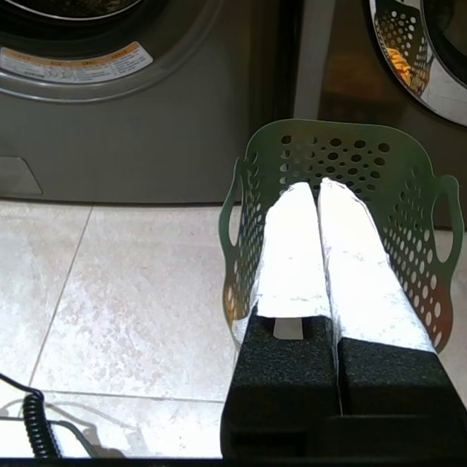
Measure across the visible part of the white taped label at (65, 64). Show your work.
True span ~ 25.2 cm
Edge pixels: (1, 67), (152, 61)
Span in the image = sqrt((152 - 1)**2 + (67 - 61)**2) = 151 px
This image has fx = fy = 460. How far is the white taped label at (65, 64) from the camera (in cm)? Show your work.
Distance = focal length * true span / span in the image = 460 * 25.2 / 151 = 76.8 cm
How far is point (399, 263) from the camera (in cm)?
76.2
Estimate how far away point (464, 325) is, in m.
0.873
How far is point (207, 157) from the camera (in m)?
0.895
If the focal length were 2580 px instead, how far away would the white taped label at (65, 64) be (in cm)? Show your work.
Distance = focal length * true span / span in the image = 2580 * 25.2 / 151 = 430.6 cm
